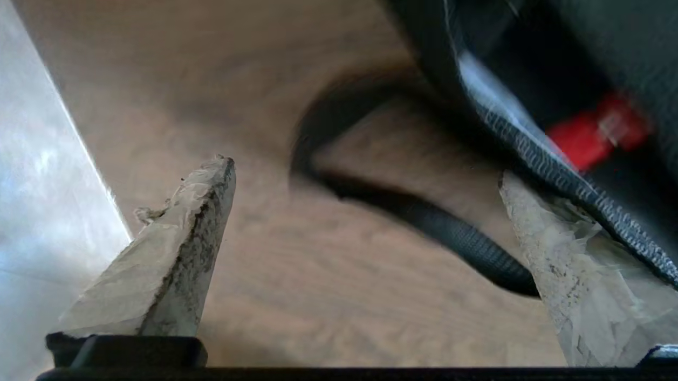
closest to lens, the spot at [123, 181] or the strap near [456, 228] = the strap near [456, 228]
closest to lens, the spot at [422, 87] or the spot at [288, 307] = the spot at [422, 87]
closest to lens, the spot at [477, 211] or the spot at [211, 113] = the spot at [477, 211]
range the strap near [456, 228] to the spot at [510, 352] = 13.3 cm
